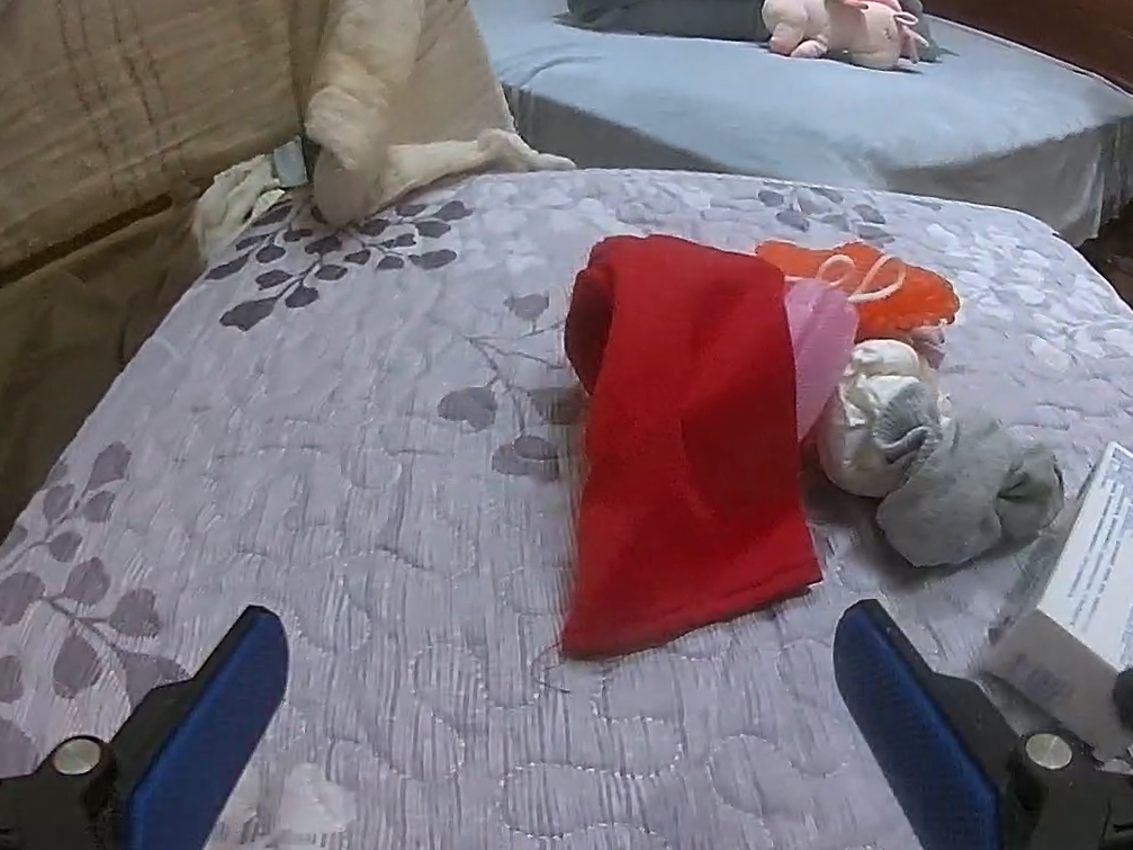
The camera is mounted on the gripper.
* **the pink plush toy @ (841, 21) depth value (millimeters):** 1023
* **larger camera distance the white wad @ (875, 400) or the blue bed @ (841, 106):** blue bed
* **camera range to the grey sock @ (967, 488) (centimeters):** 17.8
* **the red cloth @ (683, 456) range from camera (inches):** 7.2
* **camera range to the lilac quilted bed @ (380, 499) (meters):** 0.226
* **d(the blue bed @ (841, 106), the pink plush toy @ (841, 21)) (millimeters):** 440
